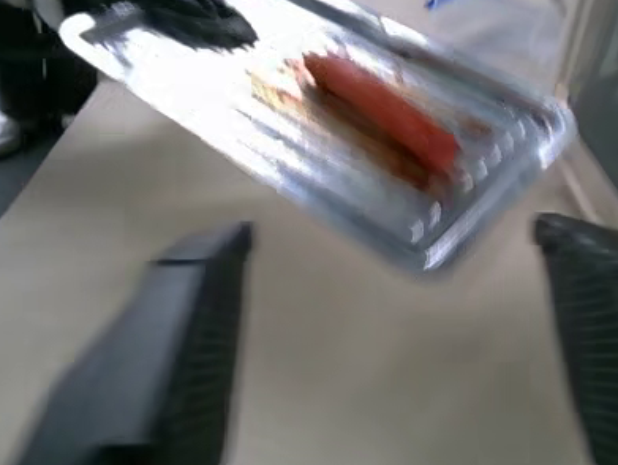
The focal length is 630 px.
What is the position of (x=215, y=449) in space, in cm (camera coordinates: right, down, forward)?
(-1.1, 2.6, 7.9)

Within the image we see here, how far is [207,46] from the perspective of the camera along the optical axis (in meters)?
0.33

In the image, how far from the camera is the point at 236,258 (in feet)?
0.30

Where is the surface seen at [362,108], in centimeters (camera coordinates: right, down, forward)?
(2.6, -6.0, 29.8)

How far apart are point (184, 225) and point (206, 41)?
10.0cm

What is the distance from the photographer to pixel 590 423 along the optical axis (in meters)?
0.08

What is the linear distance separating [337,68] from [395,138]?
51 mm

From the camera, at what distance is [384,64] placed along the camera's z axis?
342 millimetres

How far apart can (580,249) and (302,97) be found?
24.2cm

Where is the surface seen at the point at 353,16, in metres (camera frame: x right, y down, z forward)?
(0.026, -0.130, 0.366)

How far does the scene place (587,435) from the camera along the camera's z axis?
7.9 cm

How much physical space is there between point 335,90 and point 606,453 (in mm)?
254

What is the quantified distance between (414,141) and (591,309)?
0.21 metres

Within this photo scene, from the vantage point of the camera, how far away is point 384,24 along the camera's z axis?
36.2cm

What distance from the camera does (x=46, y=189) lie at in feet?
1.10

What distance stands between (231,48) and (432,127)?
0.399ft

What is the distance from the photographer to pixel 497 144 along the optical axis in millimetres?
293

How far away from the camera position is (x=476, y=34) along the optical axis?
0.56m
